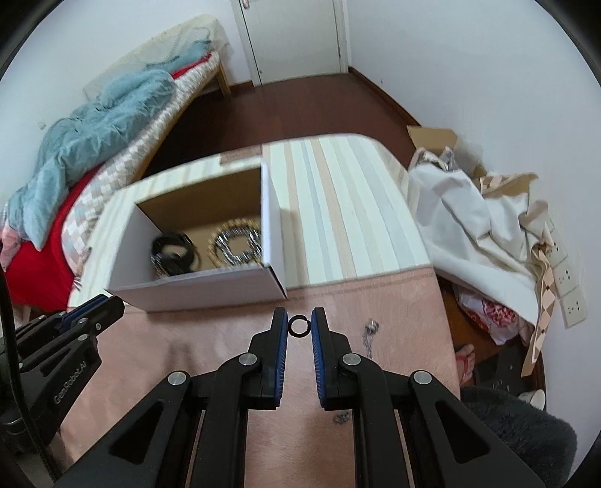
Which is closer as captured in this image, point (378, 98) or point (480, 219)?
point (480, 219)

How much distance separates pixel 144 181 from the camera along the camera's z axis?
384 mm

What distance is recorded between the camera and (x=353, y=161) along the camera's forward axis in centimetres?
31.4

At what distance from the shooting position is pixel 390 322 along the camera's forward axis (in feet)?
0.641

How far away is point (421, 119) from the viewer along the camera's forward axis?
0.955 metres

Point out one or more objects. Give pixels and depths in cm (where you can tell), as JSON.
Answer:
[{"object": "striped cloth", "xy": [338, 210], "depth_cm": 26.9}, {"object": "pink cloth", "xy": [225, 338], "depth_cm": 20.9}, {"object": "small black ring", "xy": [299, 326]}, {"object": "silver chain", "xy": [370, 334]}]

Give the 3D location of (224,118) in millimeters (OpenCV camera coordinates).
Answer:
(-554, -1015, 1449)

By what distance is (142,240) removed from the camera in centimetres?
24.4

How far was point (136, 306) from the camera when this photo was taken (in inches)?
8.38

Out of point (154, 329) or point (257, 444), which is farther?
point (154, 329)

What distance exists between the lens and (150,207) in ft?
0.805

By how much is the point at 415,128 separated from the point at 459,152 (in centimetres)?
19.0

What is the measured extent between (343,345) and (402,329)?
0.450 ft

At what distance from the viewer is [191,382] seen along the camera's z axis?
60mm

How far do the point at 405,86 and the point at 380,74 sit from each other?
1.246 ft

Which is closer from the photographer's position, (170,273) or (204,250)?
(170,273)

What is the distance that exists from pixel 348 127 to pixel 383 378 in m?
1.349

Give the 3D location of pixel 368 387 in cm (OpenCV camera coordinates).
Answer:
(2.1, 3.9, 5.8)
